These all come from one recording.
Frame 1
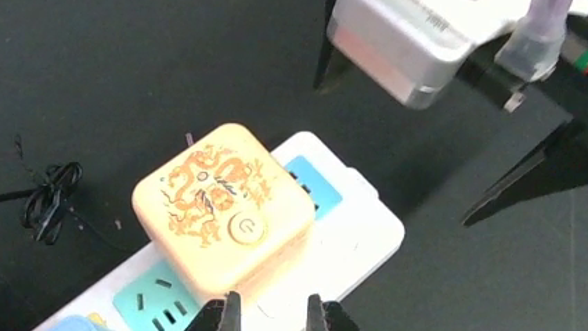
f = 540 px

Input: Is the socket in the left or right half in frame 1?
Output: left
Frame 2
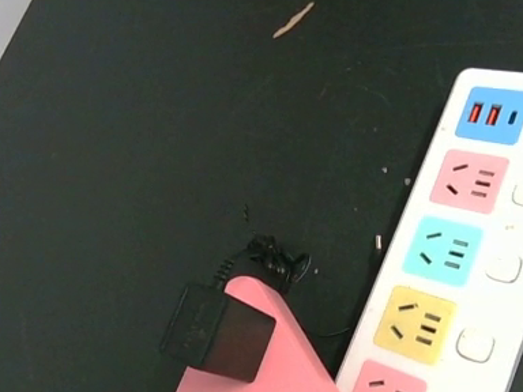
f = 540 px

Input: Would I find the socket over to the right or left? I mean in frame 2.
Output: right
